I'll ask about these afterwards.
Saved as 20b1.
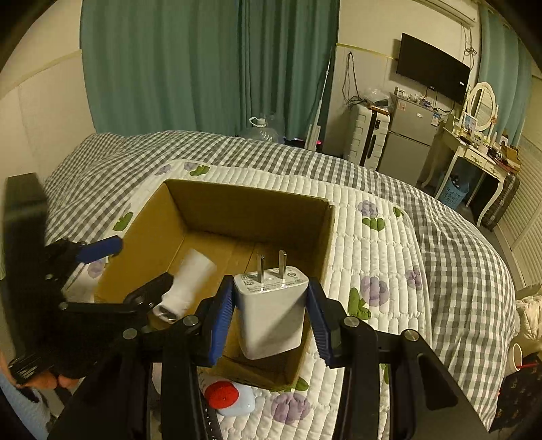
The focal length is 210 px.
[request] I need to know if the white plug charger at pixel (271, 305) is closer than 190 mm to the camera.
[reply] yes
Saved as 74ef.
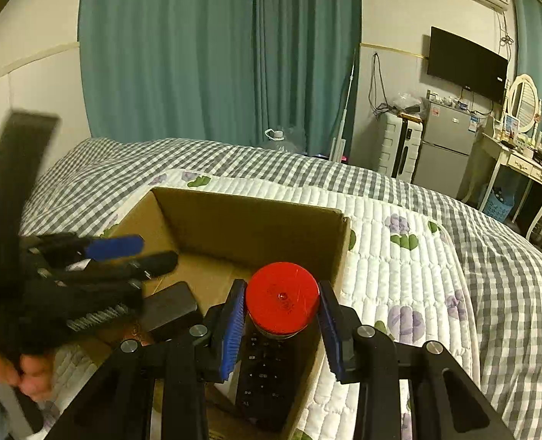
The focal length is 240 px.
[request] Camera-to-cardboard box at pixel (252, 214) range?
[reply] 226 mm
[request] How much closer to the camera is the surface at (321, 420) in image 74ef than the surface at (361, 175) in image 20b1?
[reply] 277 mm
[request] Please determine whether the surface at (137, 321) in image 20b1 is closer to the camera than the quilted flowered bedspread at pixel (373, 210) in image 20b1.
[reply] yes
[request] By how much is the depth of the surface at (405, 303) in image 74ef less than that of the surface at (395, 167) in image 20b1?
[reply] 1277 mm
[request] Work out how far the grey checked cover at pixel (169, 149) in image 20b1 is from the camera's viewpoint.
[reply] 464 mm
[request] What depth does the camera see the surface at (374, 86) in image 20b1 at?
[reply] 1386 mm
